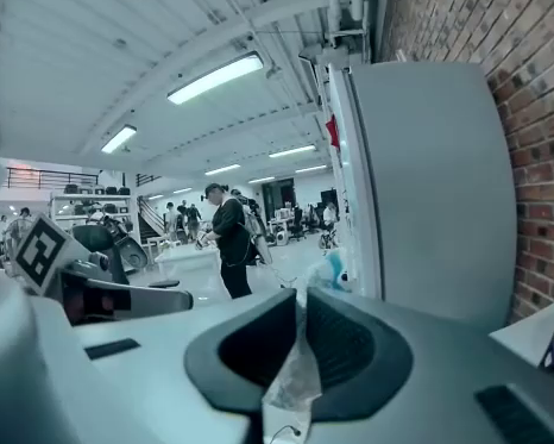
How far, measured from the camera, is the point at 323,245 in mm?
3981

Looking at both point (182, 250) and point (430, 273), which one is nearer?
point (430, 273)

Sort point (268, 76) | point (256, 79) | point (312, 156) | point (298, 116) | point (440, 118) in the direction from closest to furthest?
point (440, 118)
point (268, 76)
point (256, 79)
point (298, 116)
point (312, 156)

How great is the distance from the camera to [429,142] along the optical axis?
0.349 m

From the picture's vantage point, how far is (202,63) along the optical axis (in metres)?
1.583

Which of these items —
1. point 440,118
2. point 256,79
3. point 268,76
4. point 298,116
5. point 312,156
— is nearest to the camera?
point 440,118

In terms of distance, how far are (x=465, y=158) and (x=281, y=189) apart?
12.982ft

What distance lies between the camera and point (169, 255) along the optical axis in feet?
5.410

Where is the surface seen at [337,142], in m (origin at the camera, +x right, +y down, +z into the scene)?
(0.242, -0.327, 0.665)

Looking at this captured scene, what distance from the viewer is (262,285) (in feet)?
8.694

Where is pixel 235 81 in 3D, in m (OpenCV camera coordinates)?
(-0.608, -1.844, 1.994)

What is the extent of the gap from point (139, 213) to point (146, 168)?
1.124 metres

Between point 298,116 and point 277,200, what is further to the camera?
point 277,200

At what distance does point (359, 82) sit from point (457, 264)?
1.976ft

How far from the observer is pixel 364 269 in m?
0.456

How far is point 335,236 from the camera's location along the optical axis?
11.297 ft

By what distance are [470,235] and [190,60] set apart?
2392mm

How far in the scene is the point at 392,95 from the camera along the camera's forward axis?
36.6cm

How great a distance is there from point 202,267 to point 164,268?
363 millimetres

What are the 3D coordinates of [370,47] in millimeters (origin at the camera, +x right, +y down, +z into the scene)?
(821, -1623, 1075)

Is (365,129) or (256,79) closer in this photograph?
(365,129)

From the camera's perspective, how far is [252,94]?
2338 millimetres

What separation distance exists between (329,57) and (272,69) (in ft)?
1.920
